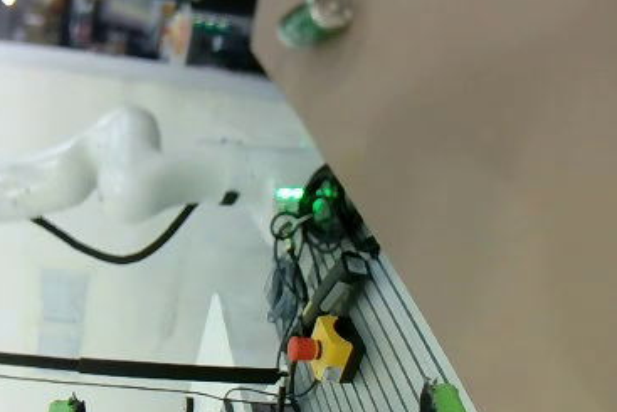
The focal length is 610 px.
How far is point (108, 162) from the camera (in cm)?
101.7
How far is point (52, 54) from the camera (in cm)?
187.5
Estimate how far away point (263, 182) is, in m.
1.08
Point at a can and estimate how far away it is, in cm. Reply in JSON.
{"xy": [320, 17], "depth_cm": 69.8}
